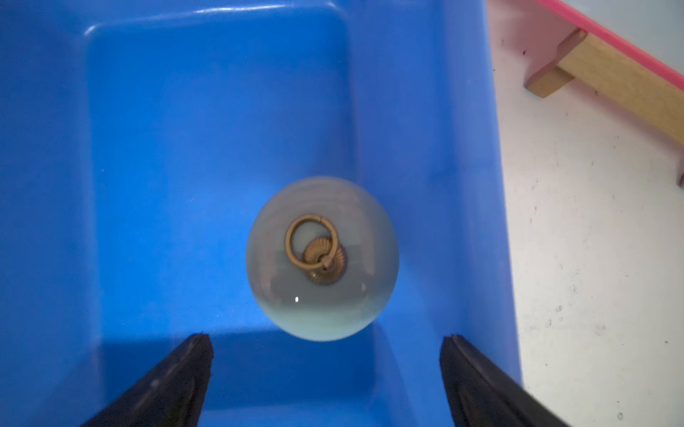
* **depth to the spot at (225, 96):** 211 mm.
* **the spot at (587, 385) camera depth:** 211 mm.
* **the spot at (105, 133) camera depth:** 210 mm.
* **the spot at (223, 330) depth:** 209 mm.
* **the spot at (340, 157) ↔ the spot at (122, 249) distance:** 204 mm.
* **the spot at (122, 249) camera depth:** 208 mm.
